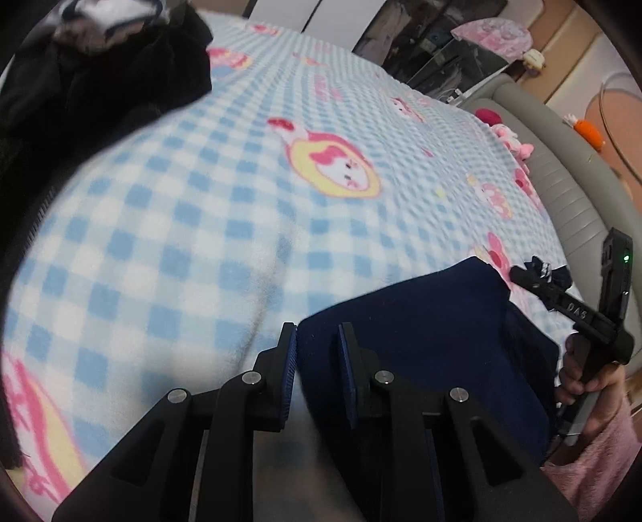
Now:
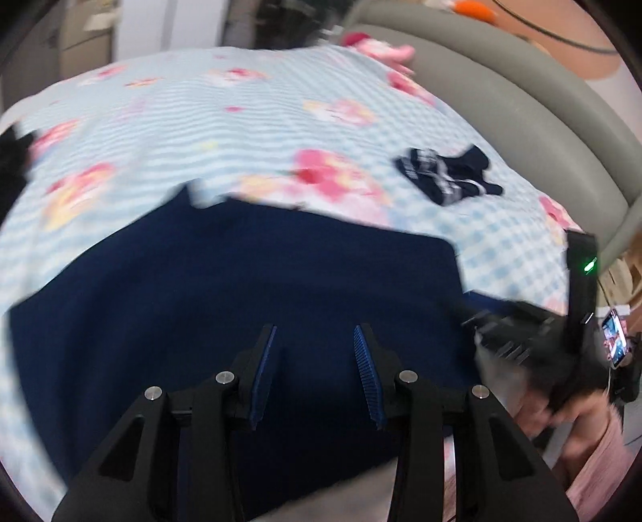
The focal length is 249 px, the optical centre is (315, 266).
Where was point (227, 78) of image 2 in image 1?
[398, 106]
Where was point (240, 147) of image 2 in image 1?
[458, 208]
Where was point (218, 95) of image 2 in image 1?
[404, 126]
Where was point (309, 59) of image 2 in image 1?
[453, 120]
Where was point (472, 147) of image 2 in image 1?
[565, 267]
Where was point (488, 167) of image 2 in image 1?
[570, 287]
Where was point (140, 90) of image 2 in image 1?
[317, 69]
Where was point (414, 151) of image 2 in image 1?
[537, 261]
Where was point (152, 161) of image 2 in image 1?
[401, 177]
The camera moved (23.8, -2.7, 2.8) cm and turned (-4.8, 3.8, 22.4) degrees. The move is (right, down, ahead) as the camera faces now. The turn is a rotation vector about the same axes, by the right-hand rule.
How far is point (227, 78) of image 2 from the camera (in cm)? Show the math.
Match in image 1: (398, 106)
Lens distortion: too large to triangulate
Depth by eye ~ 50.4 cm
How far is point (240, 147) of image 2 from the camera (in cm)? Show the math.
Match in image 1: (458, 208)
Lens distortion: too large to triangulate
Depth by eye ~ 29.4 cm
